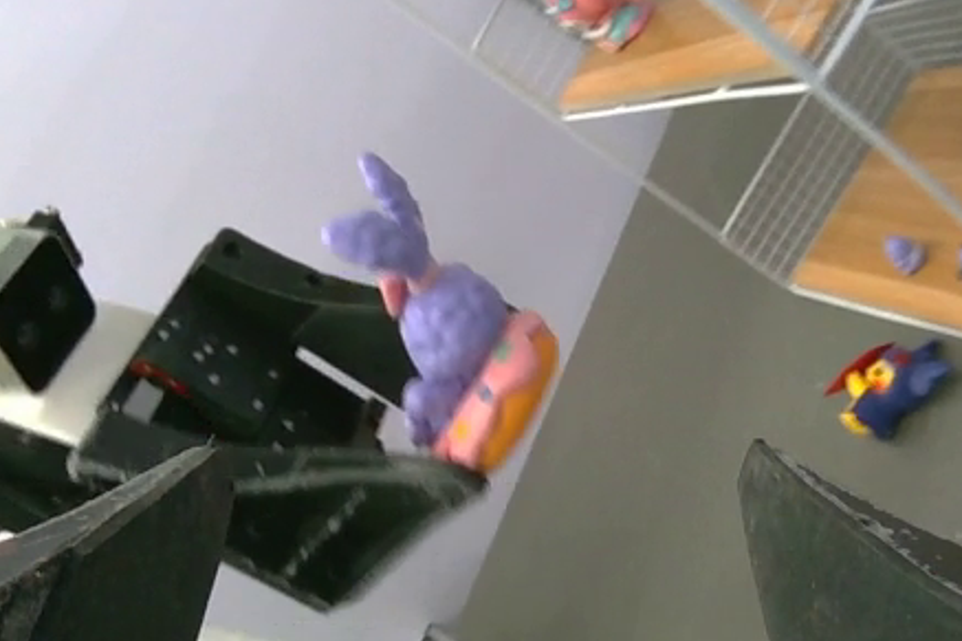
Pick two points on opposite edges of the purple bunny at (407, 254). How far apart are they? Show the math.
Physical size ~ 7.2 cm
Endpoints: (363, 154), (466, 388)
Size in the image = sqrt((466 - 363)**2 + (388 - 154)**2) = 256 px
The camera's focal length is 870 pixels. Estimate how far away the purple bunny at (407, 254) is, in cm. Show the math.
Distance = focal length * physical size / size in the image = 870 * 7.2 / 256 = 24.5 cm
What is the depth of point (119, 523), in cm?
10.7
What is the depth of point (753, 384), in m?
0.674
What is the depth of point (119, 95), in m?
0.857
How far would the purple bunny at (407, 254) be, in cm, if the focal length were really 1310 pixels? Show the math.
Distance = focal length * physical size / size in the image = 1310 * 7.2 / 256 = 36.8 cm
